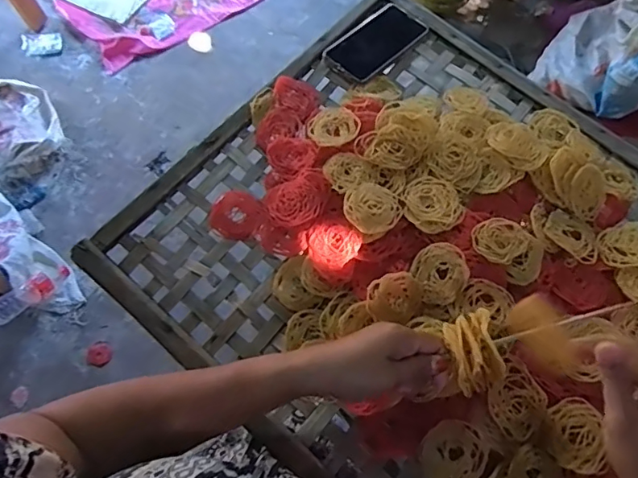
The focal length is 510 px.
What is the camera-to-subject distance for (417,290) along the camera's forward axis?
544 millimetres

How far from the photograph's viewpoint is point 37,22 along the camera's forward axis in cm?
224.5

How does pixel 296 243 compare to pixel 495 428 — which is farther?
pixel 296 243

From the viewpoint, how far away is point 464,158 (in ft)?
2.015

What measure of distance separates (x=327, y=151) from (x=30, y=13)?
7.171 ft

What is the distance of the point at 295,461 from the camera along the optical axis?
49.7 centimetres

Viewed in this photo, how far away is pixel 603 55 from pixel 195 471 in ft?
6.256

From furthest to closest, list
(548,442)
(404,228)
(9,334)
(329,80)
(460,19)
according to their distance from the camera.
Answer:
1. (460,19)
2. (9,334)
3. (329,80)
4. (404,228)
5. (548,442)

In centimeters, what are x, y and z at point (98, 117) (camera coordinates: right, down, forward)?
(-83.5, -46.1, 197.7)

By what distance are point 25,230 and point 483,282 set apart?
164.0 cm

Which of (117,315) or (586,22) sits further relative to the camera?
(586,22)

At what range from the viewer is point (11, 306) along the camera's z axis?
157.3 cm

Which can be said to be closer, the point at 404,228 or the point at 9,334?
the point at 404,228

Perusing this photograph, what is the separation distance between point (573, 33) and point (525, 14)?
34.5 centimetres

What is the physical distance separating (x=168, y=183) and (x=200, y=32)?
1.680 meters

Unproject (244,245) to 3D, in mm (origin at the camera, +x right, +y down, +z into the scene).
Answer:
(-88, 8, 608)

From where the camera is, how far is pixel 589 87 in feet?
5.657

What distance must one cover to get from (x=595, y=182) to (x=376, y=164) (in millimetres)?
276

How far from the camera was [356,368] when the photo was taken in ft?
1.380

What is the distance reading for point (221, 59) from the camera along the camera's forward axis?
203.4 cm

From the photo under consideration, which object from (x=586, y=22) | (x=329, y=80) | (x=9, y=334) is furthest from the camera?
(x=586, y=22)

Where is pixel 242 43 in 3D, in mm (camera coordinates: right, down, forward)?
(-301, -779, 2042)

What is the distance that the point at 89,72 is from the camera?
2.069 meters
